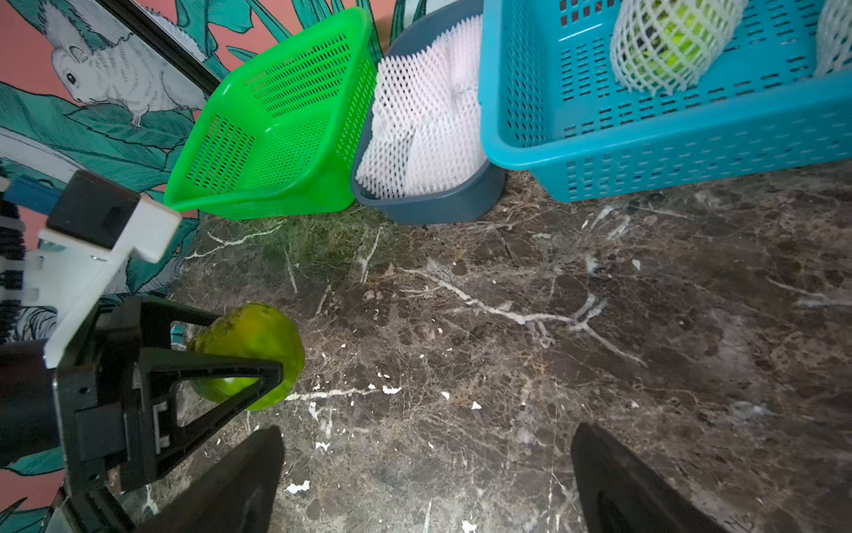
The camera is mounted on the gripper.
Q1. Someone wants to drag the grey bin at (466, 202) to the blue basket at (599, 139). Do they drag it right or left in the picture? Answer in JSON.
A1. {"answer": "right"}

Q2. Would carrying the grey bin at (466, 202) to the blue basket at (599, 139) move it farther from the camera or closer to the camera? Answer in JSON.
A2. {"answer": "closer"}

